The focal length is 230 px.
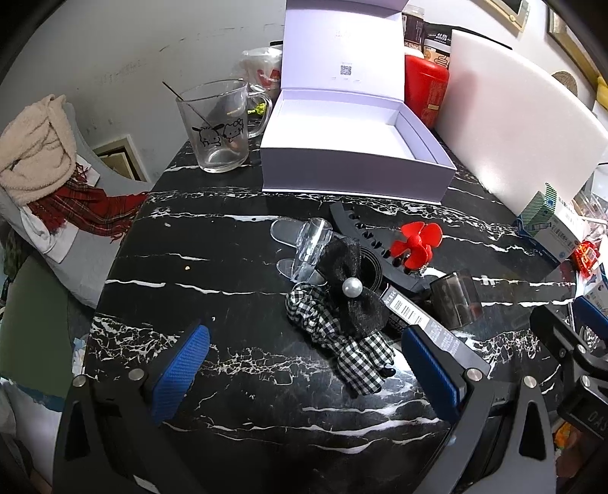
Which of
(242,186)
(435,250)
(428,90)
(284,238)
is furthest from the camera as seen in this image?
(428,90)

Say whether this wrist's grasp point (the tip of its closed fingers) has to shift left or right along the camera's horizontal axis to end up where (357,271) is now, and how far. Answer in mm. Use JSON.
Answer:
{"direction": "right", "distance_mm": 33}

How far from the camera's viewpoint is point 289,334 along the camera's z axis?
0.567 ft

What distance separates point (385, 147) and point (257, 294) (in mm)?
296

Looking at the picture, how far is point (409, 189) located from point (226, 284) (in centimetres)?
22.5

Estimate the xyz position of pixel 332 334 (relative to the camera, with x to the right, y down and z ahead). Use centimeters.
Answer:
(2.0, 5.1, 14.9)

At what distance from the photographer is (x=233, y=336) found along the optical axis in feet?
0.559

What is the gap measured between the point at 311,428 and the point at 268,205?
21.6cm

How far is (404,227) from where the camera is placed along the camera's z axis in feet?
0.700

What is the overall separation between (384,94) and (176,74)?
0.582 m

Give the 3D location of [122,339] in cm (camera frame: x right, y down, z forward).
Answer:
(-16.7, 7.6, 15.8)

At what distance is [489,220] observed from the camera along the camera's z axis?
254 mm

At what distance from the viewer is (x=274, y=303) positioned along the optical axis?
188 millimetres

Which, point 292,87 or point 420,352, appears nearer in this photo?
point 420,352

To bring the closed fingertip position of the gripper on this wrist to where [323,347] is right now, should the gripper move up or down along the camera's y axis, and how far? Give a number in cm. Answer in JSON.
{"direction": "down", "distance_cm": 3.4}

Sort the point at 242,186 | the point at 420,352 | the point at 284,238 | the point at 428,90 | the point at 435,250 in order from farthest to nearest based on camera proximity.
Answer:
the point at 428,90, the point at 242,186, the point at 435,250, the point at 284,238, the point at 420,352

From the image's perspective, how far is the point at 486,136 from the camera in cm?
25.7

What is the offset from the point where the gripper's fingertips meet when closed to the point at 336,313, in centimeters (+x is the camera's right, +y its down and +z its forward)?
(2.3, 0.4, 2.4)

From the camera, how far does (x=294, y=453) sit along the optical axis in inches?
4.79

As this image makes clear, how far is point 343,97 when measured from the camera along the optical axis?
0.340 metres

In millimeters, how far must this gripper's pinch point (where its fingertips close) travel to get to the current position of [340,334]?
36

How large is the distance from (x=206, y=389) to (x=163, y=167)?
34.73 inches

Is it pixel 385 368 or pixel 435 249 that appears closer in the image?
pixel 385 368

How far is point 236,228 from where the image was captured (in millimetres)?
229

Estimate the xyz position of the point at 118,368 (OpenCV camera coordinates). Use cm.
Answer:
(-16.6, 10.0, 14.2)

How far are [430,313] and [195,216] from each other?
0.257m

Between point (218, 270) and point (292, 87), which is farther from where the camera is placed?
point (292, 87)
